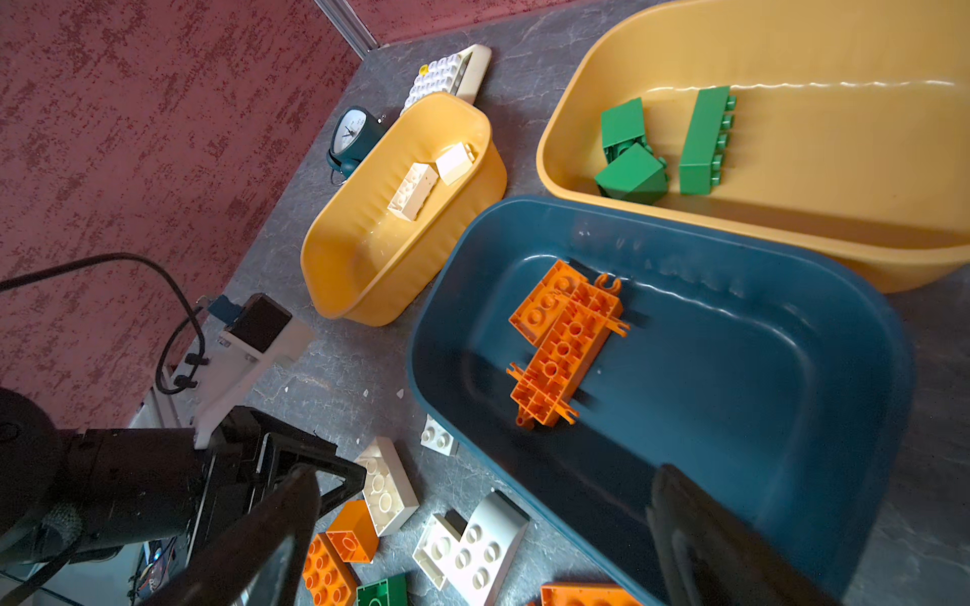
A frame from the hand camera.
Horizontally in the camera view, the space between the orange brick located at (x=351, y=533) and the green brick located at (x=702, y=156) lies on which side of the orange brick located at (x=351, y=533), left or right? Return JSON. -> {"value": "right"}
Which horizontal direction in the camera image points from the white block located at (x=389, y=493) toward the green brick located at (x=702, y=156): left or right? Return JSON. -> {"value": "right"}
